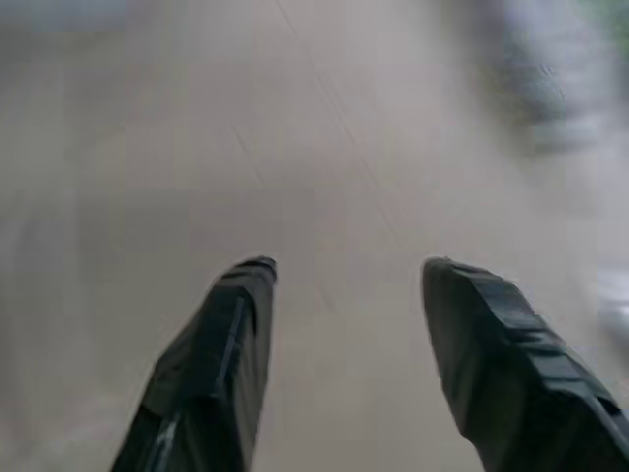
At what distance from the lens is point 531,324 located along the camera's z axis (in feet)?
0.215

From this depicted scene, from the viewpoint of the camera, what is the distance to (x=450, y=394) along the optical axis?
0.254 feet

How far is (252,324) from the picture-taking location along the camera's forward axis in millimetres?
71

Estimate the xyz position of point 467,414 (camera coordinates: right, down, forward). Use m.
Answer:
(0.029, 0.033, 0.071)

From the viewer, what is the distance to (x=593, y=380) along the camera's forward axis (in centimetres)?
6.1

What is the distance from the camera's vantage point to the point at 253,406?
0.228 feet

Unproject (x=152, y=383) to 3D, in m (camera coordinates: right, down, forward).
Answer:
(-0.026, 0.024, 0.063)

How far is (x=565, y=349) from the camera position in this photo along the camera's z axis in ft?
0.205

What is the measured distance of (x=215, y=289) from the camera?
0.240 ft

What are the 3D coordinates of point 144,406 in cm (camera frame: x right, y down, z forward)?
(-2.7, 2.8, 6.2)

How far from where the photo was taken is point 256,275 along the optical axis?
8.4 cm

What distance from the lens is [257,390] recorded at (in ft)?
0.243
